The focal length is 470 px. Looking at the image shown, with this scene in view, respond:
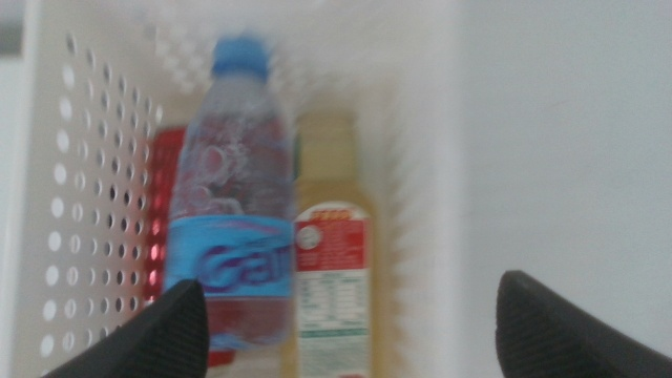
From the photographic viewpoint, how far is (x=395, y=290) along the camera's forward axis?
1.065 ft

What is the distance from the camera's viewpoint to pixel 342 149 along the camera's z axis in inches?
11.17

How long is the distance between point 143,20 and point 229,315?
153 millimetres

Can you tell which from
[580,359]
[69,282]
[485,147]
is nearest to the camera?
[580,359]

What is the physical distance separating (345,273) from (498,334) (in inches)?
5.55

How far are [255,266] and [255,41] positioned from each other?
12.4 cm

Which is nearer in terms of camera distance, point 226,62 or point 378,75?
point 226,62

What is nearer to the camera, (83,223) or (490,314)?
(83,223)

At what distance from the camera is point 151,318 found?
3.76 inches

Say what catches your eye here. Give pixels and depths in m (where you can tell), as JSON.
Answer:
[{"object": "basket", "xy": [63, 210], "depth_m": 0.220}, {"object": "red can", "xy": [166, 210]}, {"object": "tea bottle", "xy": [335, 261], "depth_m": 0.256}]

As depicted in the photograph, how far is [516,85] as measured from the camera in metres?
0.35

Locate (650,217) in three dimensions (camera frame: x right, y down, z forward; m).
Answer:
(0.216, 0.020, 0.329)

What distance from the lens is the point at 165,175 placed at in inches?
12.08

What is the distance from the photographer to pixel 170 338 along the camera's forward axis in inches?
3.83

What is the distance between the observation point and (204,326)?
0.385 feet

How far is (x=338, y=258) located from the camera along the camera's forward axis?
0.842 feet

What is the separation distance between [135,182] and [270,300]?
0.428 ft

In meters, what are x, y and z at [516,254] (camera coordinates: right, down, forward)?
(0.124, 0.045, 0.328)
